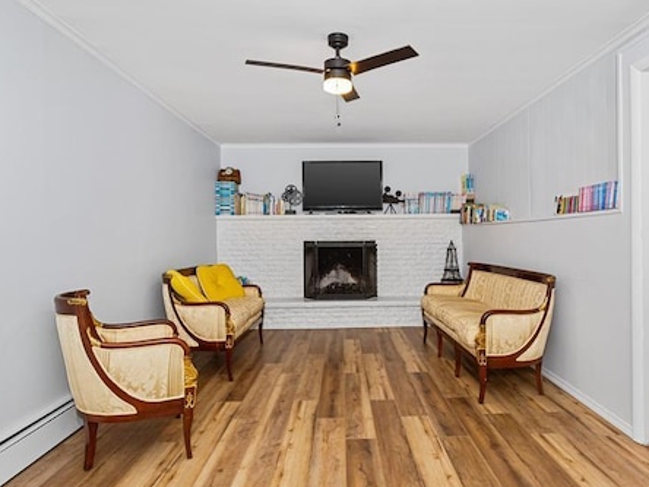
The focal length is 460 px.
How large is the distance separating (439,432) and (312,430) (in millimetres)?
814

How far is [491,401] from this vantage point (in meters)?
3.40

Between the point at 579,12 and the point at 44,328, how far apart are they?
3.63m

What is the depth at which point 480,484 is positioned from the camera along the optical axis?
7.46 feet

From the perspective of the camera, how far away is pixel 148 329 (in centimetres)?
302

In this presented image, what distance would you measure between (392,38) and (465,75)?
0.98 meters

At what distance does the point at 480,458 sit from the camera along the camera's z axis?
2.54m

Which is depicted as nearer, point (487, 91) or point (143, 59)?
point (143, 59)

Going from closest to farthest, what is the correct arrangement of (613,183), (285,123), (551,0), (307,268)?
(551,0), (613,183), (285,123), (307,268)

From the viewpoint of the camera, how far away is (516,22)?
2706 millimetres

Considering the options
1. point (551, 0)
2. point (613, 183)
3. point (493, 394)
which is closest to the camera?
point (551, 0)

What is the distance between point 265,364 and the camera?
4.59 m

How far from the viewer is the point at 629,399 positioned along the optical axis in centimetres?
278

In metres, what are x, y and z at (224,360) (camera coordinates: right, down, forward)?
(-1.02, 1.20, 4.85)

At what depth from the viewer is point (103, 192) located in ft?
11.3

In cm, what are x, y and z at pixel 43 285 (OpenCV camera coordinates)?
(-163, 24, 279)

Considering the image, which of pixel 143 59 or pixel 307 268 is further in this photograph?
pixel 307 268

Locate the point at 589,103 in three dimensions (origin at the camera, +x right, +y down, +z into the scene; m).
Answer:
(1.97, -1.04, 3.27)

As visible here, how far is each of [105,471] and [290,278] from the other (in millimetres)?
4172

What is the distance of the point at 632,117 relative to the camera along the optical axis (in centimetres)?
273

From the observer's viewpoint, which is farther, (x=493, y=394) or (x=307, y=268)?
(x=307, y=268)

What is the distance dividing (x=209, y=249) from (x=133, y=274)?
7.47 feet

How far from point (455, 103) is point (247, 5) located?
2.58 meters
